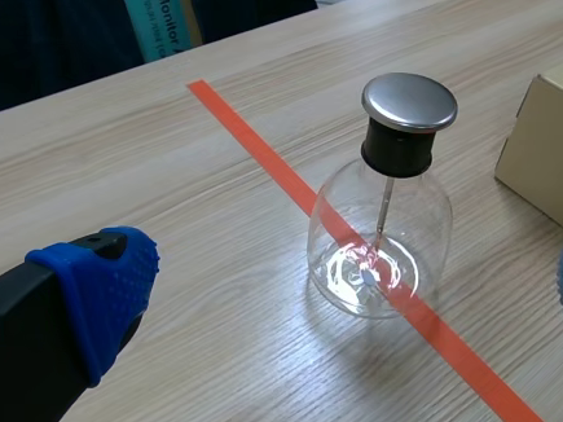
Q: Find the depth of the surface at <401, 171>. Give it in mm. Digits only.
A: 272
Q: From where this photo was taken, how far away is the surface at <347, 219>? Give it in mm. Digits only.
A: 304
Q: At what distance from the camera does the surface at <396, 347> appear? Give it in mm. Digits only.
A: 331
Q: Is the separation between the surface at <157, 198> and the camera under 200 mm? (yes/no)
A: No.
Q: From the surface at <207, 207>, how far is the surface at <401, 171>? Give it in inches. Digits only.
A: 7.7
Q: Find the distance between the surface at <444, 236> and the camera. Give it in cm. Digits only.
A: 31.2
